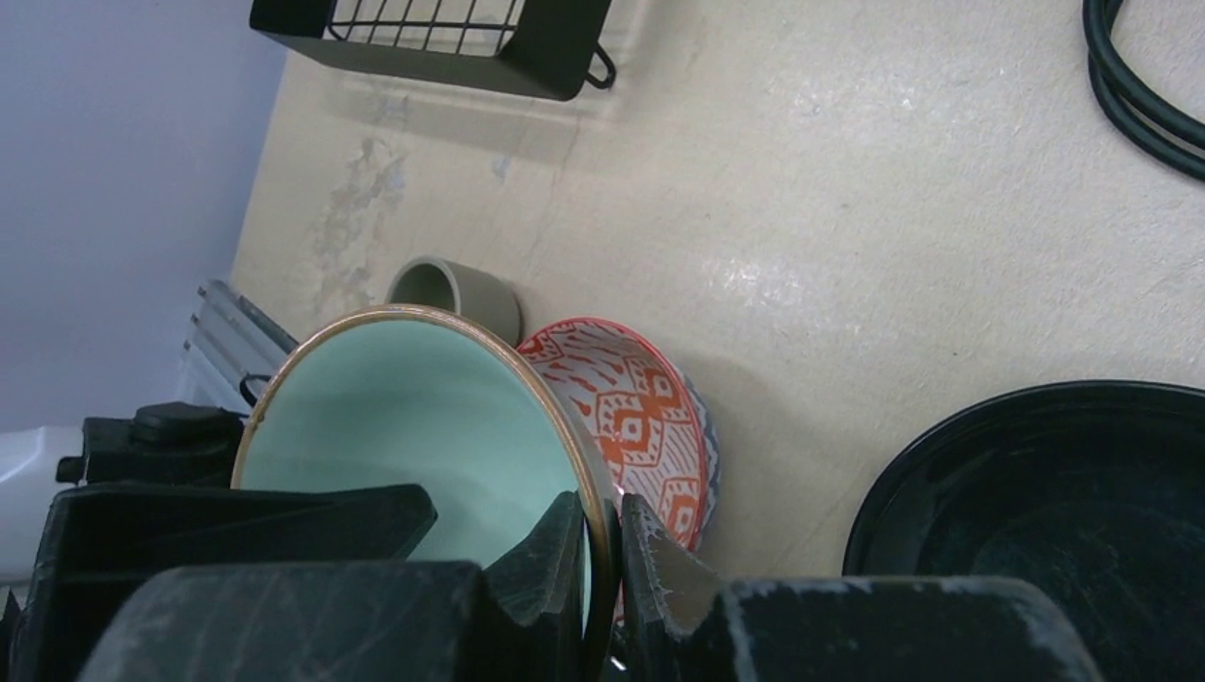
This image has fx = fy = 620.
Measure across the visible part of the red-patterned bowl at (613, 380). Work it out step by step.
Real span ≈ 9.4 cm
Opposite edges: (571, 320), (710, 514)
Span in the image = √((710 − 571)² + (514 − 320)²) = 239 px
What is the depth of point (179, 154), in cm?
54.8
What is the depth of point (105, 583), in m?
0.127
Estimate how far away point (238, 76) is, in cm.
55.5
